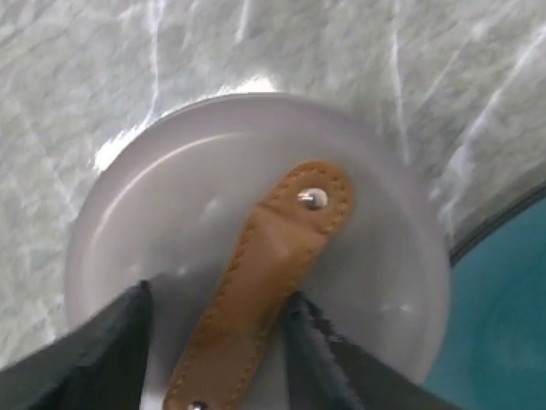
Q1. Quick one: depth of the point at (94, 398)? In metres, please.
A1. 0.089 m.

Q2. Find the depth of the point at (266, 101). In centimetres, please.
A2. 15.6 cm.

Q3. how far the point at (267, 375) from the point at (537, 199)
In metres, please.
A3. 0.191 m.

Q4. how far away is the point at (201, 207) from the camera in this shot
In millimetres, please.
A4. 152 mm.

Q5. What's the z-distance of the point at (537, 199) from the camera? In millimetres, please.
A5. 287 mm.

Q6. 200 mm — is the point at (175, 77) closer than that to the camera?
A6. No.

